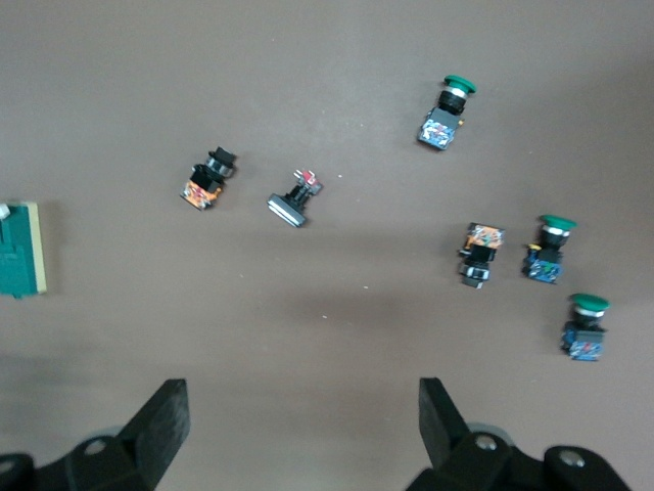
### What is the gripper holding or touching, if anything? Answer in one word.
Nothing

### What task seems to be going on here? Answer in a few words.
Picking or sorting small parts

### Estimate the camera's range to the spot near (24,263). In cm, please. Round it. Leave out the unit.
51

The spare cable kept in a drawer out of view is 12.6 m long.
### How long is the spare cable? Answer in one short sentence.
The spare cable is 12.6 m long.

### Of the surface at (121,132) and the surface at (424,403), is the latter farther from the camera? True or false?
false

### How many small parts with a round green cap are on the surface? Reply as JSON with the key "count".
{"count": 3}

